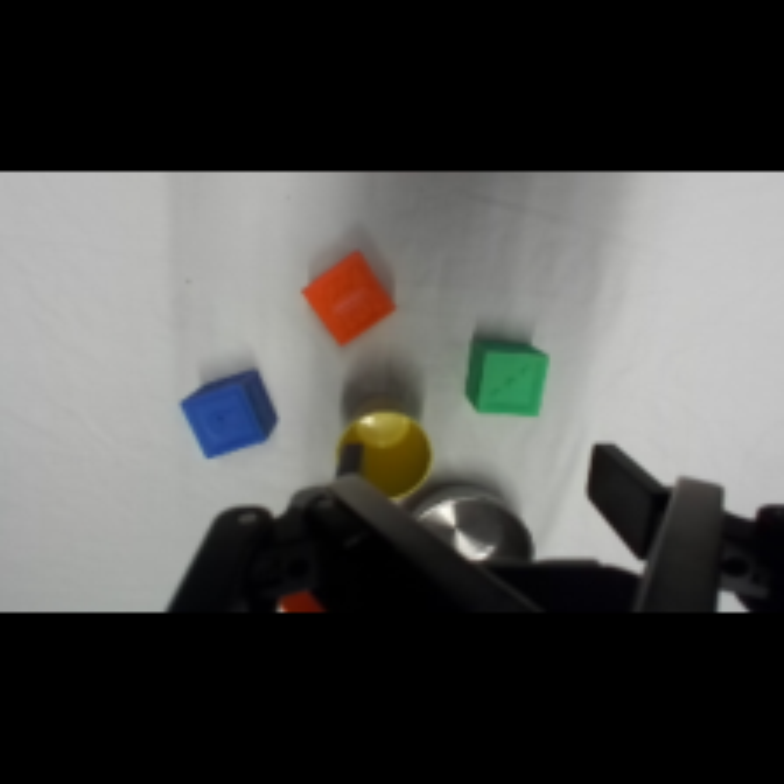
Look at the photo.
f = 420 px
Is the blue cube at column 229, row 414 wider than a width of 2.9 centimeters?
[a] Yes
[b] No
a
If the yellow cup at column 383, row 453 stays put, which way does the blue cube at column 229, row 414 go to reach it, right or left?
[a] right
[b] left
a
